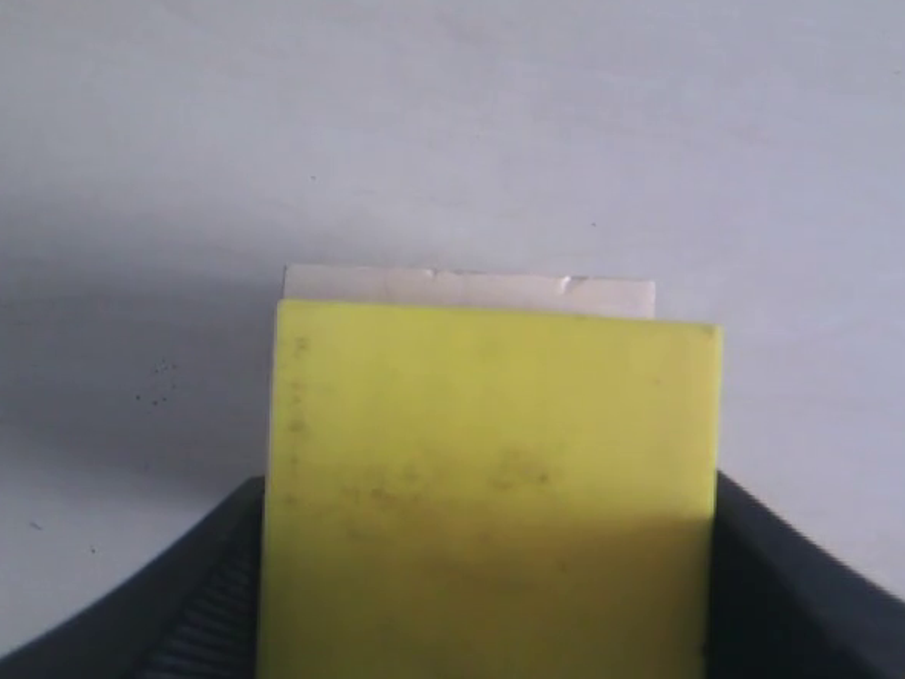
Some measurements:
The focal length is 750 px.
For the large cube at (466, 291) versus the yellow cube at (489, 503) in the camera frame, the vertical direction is up.
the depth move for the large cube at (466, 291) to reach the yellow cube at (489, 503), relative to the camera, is closer
